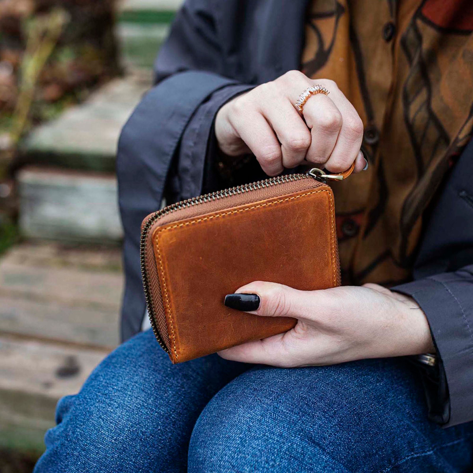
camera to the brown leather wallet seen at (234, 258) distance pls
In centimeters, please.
40.9 centimeters
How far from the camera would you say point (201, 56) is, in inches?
22.3 inches
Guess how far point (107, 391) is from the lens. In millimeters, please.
457 millimeters
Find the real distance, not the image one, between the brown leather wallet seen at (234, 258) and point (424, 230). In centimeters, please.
15.1 centimeters
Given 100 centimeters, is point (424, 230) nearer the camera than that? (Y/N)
Y
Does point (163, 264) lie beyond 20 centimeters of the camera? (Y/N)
Y
